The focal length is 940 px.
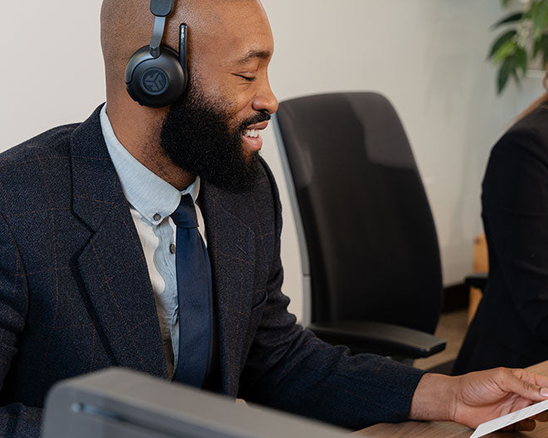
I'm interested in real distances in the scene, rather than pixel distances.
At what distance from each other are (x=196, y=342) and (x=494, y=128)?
2.85 metres

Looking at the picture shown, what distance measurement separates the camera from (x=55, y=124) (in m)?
2.49

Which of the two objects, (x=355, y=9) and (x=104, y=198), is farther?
(x=355, y=9)

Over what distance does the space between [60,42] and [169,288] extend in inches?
55.8

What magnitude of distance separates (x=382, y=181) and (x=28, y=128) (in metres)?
1.03

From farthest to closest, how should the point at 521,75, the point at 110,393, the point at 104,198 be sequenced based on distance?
the point at 521,75 > the point at 104,198 > the point at 110,393

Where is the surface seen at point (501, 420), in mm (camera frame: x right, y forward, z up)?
(251, 1036, -222)

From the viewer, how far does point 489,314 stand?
74.6 inches

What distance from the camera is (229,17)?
1.16 m

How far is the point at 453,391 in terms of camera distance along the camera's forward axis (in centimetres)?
115

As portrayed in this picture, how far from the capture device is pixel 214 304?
4.10 ft

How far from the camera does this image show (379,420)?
1202 millimetres

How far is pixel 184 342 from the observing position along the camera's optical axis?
1202mm

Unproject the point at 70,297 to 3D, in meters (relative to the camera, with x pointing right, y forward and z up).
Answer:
(-0.24, 1.10, -0.09)

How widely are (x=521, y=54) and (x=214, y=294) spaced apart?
2.48m

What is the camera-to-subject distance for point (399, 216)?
1863mm

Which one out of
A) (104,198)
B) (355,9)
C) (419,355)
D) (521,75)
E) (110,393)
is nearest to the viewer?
(110,393)

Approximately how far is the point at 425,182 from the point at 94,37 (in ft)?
4.89

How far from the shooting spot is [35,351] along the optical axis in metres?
1.11

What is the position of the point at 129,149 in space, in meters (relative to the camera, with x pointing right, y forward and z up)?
(-0.19, 1.22, 0.09)

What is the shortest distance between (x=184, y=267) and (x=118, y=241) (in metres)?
0.11

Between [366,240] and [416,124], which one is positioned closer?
[366,240]

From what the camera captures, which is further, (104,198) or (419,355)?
(419,355)
